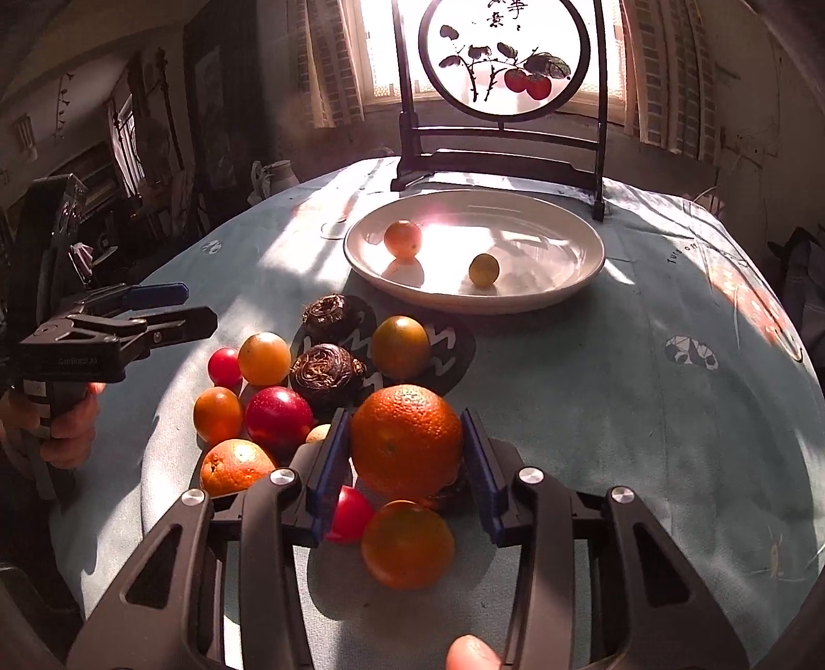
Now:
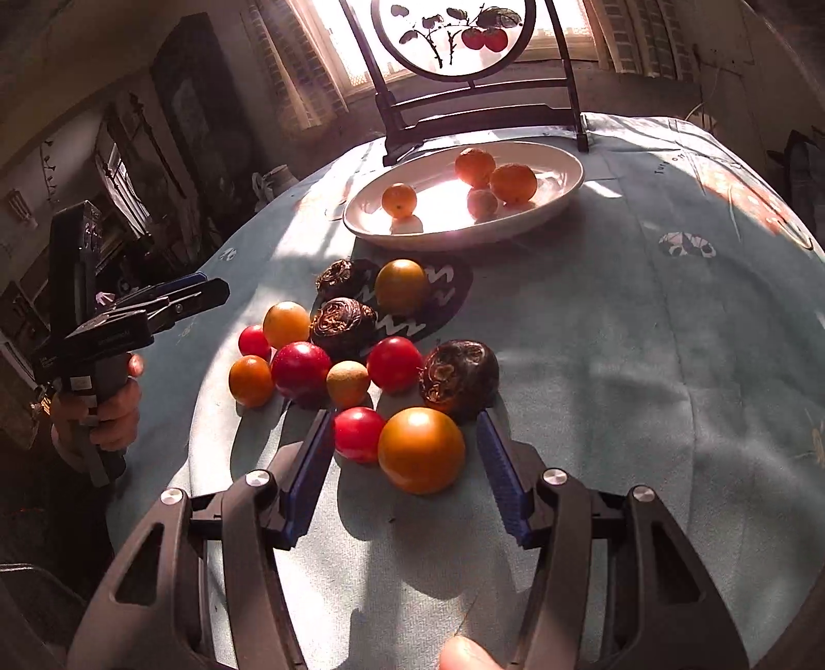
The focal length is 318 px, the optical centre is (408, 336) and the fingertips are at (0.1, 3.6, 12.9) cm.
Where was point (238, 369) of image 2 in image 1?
[206, 402]
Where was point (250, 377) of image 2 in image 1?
[218, 413]
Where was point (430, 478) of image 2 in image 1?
[411, 577]
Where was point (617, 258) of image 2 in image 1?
[623, 355]
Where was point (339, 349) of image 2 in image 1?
[320, 404]
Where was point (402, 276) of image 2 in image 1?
[402, 337]
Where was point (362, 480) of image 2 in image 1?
[339, 562]
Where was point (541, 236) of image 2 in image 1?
[548, 312]
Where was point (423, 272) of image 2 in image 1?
[424, 333]
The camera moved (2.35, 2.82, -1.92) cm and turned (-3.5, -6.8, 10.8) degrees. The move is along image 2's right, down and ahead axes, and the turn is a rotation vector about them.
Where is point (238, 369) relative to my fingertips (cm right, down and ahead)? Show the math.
Match in image 1: (206, 402)
Lens distortion: too large to triangulate
Depth by eye: about 20.0 cm
Right of the camera: about -11.9 cm
Down from the camera: about 2.4 cm
From the fingertips = (right, down, depth) - fingertips = (-11.9, 2.4, 20.0) - (0.1, 3.6, 12.9) = (-12.0, -1.2, 7.1) cm
Is that point where the fingertips would close? no
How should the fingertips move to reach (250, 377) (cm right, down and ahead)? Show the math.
Match in image 1: (218, 413)
Lens distortion: too large to triangulate
Depth by eye: about 19.8 cm
Right of the camera: about -10.9 cm
Down from the camera: about 2.8 cm
From the fingertips = (right, down, depth) - fingertips = (-10.9, 2.8, 19.8) - (0.1, 3.6, 12.9) = (-11.0, -0.8, 6.9) cm
Is that point where the fingertips would close? no
